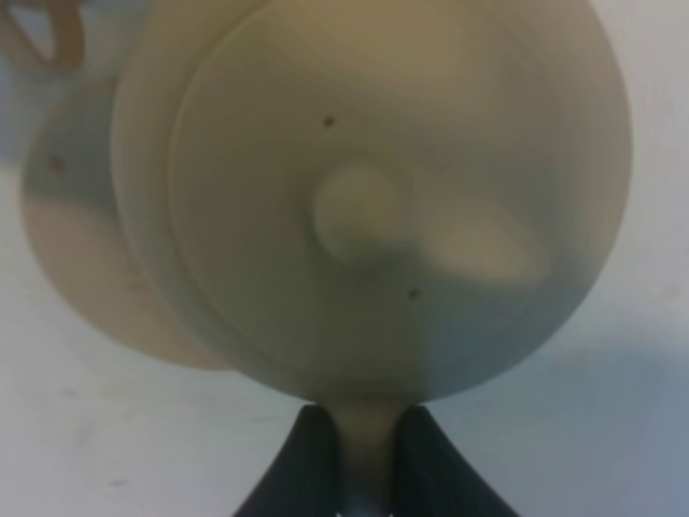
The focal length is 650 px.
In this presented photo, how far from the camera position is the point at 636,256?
0.202 meters

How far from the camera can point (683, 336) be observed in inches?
8.55

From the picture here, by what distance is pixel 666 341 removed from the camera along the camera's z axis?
0.218 metres

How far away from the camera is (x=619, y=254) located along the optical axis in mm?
202

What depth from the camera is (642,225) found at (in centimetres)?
19.5

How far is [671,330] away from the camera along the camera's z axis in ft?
0.703

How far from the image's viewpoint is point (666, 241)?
0.197 m

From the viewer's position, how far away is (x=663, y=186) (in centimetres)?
18.8

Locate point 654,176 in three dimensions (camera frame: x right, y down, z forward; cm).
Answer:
(8.8, -2.2, 18.6)

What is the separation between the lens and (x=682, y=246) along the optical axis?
0.197 meters
